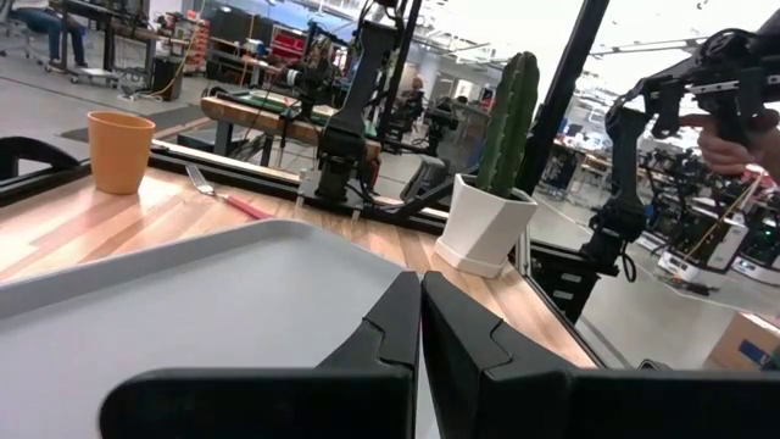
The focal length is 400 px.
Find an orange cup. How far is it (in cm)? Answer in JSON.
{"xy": [120, 132], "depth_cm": 53.4}
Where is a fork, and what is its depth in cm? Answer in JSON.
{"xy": [204, 187], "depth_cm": 67.9}
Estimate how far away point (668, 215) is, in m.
4.995
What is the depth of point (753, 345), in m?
2.336
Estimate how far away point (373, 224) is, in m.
0.765
